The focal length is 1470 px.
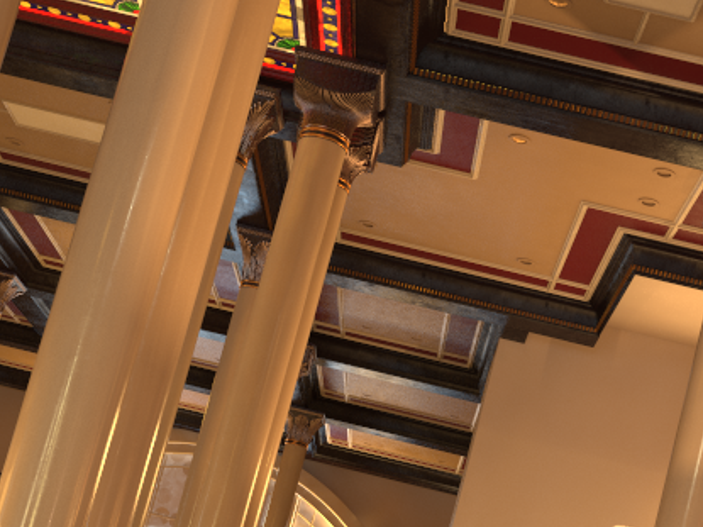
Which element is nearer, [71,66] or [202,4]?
[202,4]

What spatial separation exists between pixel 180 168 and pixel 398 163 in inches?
269

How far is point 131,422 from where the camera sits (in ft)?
20.3

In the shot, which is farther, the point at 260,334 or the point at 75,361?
the point at 260,334

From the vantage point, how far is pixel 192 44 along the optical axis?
19.0ft

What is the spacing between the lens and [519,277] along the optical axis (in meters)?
15.3

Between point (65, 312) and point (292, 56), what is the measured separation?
21.4 ft

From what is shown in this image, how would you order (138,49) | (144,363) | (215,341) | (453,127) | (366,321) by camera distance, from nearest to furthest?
(138,49)
(144,363)
(453,127)
(366,321)
(215,341)

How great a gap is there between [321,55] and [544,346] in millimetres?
6555

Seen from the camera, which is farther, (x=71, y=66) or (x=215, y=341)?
(x=215, y=341)

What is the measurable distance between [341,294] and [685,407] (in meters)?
7.36

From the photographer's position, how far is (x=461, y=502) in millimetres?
15931

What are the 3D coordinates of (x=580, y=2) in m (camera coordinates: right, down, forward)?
(1.46, -1.65, 9.95)

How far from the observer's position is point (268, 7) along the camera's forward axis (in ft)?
22.4

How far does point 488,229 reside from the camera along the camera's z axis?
46.8ft

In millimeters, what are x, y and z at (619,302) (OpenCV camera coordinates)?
(2586, 381, 14334)

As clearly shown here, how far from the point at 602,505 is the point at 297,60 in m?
7.20

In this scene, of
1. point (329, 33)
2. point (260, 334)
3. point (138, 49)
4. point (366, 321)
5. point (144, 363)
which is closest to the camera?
point (138, 49)

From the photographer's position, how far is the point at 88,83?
494 inches

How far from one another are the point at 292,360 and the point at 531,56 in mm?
2772

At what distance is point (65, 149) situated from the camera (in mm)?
15199

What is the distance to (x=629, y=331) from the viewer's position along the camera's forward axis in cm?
1649

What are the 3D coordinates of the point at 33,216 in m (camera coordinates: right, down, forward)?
(-3.74, -0.53, 17.69)
